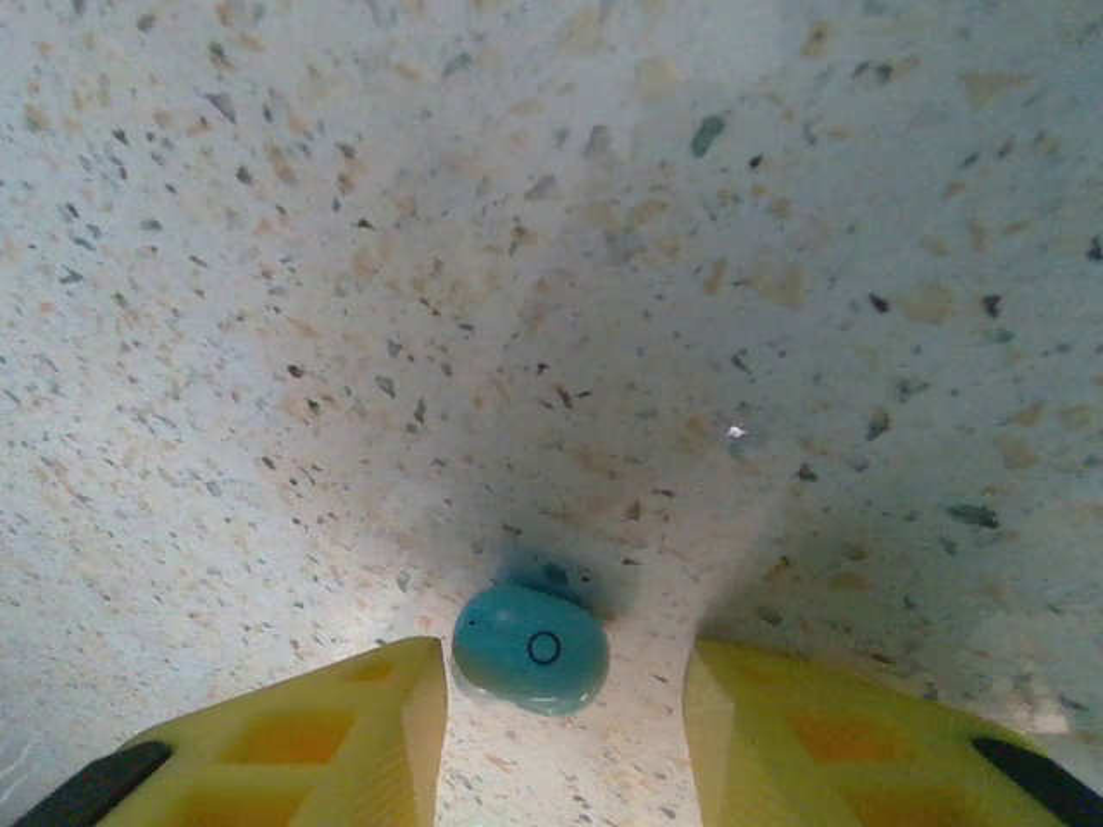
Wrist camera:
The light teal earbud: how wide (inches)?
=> 0.6
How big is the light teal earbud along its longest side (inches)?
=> 0.8
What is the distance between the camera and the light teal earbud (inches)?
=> 3.3
